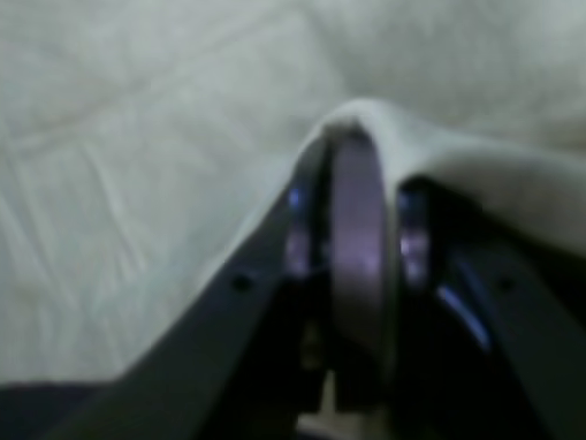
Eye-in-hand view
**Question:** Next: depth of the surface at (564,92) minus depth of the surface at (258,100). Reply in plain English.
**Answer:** Estimated -2.0 in.

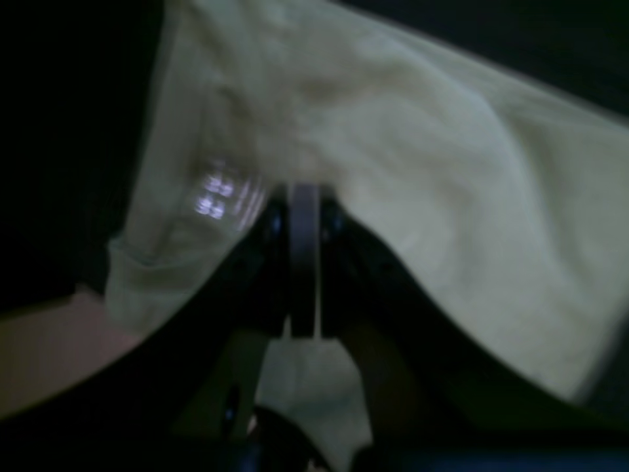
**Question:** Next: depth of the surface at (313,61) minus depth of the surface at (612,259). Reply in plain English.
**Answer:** Estimated 1.1 in.

